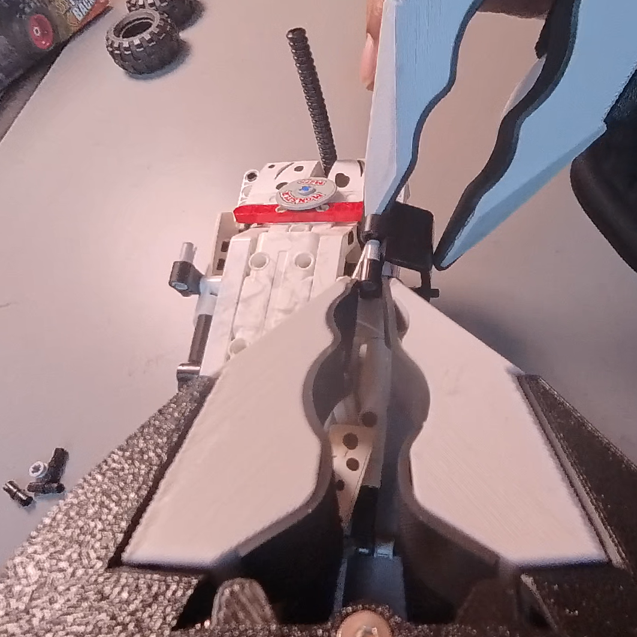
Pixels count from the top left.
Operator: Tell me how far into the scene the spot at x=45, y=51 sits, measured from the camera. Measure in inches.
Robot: 18.3 inches.
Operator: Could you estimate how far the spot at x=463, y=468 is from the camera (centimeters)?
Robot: 7.4 centimeters.
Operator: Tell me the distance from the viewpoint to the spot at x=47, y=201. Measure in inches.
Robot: 14.4 inches.
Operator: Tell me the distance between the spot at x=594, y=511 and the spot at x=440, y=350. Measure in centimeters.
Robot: 4.4 centimeters.
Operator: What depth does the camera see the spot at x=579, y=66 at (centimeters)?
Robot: 12.9 centimeters.
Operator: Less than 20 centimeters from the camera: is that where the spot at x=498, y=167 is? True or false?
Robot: True.
